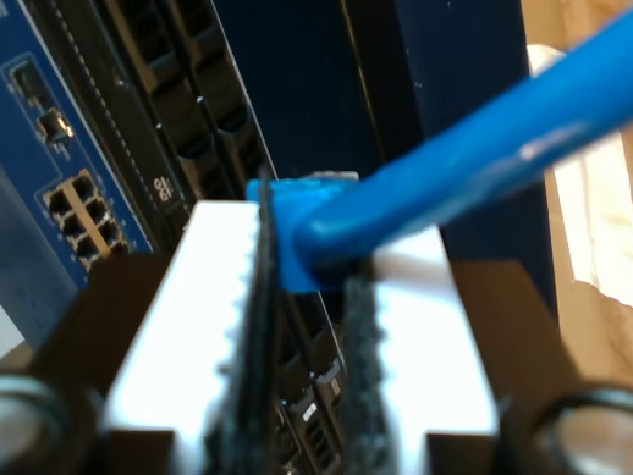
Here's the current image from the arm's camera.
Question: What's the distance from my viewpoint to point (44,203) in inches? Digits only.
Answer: 14.2

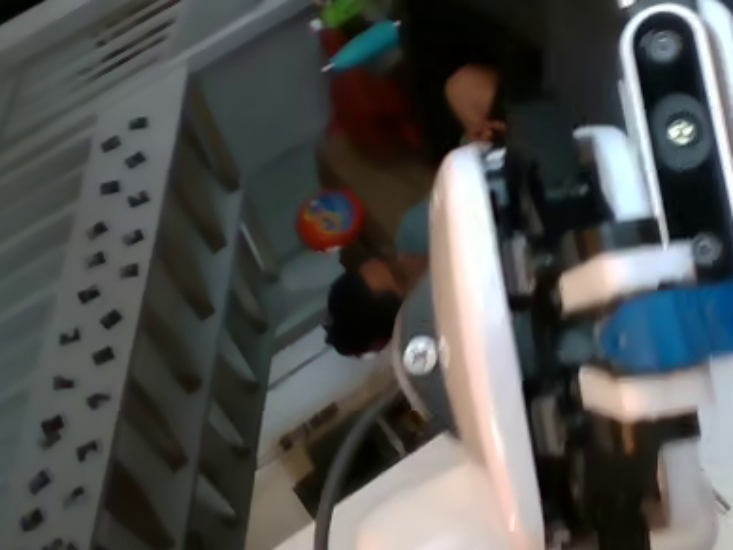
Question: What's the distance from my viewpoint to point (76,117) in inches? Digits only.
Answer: 147.4

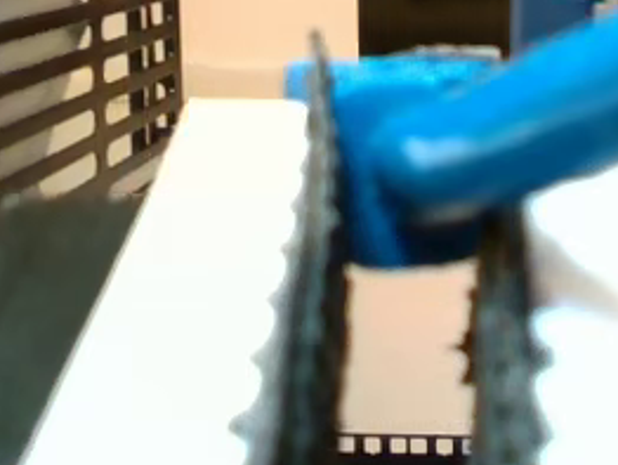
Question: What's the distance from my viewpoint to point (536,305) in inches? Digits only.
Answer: 3.3

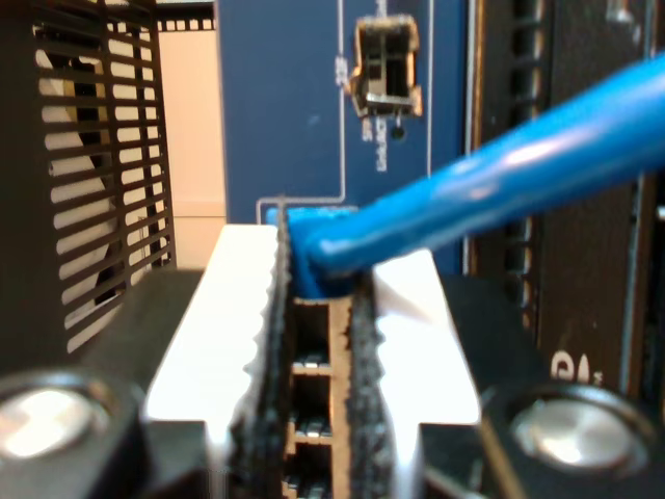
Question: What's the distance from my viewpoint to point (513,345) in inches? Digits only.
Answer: 3.1

